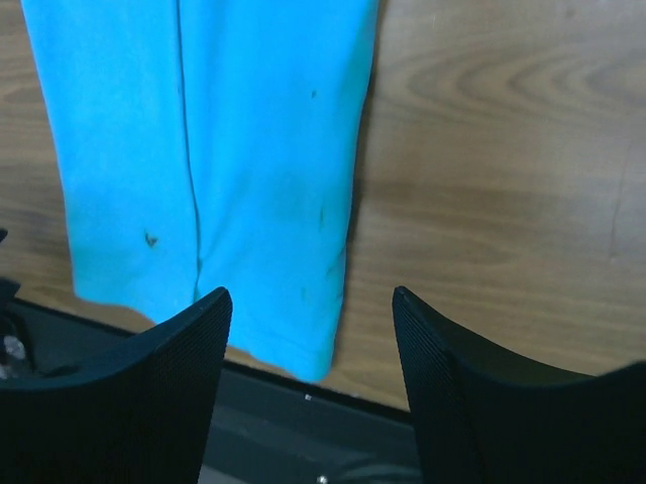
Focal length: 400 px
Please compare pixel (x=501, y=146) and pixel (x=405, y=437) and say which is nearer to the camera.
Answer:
Pixel (x=501, y=146)
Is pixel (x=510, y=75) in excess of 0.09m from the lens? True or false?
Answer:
True
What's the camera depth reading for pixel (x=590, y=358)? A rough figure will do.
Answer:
About 0.19m
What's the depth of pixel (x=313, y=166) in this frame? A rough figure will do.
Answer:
About 0.19m
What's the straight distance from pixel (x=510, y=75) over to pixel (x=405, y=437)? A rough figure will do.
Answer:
About 0.21m
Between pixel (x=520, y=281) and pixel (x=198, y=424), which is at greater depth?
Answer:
Pixel (x=520, y=281)
